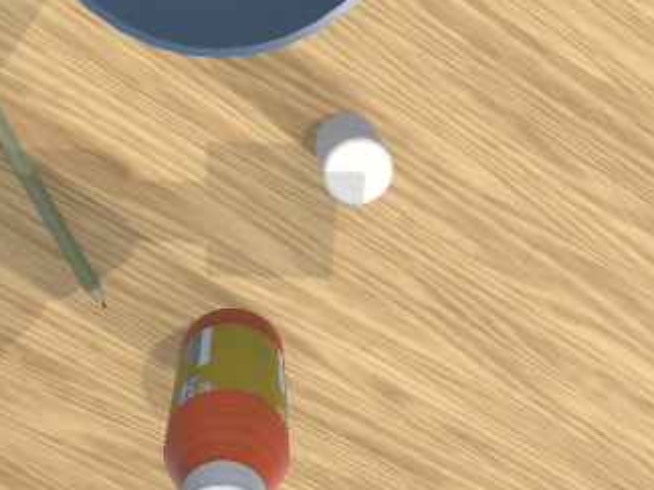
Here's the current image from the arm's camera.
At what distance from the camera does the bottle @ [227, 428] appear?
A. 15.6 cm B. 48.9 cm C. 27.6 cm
C
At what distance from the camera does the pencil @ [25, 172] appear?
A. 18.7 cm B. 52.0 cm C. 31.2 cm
C
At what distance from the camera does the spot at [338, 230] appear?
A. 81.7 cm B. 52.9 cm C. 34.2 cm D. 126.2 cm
C
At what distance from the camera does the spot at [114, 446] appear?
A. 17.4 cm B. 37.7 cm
B
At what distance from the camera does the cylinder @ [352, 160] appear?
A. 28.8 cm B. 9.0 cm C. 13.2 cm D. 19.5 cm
A
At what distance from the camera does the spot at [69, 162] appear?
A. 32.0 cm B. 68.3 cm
A
